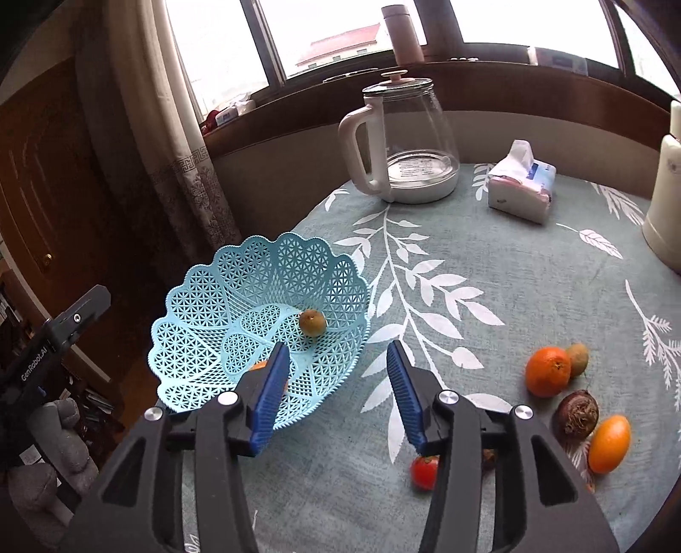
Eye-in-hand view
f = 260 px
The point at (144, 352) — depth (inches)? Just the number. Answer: 54.9
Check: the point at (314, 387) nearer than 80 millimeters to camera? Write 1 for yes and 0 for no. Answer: 0
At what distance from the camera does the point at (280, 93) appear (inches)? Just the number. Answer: 26.6
